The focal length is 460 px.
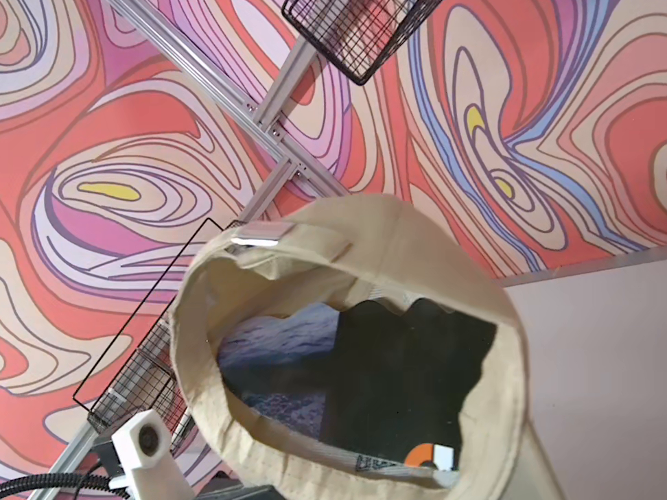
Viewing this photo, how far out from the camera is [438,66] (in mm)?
619

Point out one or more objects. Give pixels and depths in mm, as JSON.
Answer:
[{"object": "metal buckle", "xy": [256, 239], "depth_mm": 200}]

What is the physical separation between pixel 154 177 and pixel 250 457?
0.607m

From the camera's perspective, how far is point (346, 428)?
0.931 ft

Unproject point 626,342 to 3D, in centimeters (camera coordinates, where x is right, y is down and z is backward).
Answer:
(29.8, 9.4, -54.0)

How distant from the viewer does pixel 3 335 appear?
2.034 ft

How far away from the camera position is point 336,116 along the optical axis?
776 mm

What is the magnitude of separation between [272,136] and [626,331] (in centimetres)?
58.8

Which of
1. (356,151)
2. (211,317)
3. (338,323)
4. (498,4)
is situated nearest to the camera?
(211,317)

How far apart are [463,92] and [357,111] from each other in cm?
17.0

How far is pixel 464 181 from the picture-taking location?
0.731 meters

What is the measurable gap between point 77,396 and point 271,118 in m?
0.535

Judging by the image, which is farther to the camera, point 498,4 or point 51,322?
point 51,322

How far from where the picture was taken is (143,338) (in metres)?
0.708

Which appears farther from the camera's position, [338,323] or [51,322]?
[51,322]

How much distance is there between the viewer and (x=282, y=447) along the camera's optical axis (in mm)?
277

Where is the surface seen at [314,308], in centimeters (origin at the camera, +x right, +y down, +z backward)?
(-1.5, 3.7, -31.0)

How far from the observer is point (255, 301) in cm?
30.2
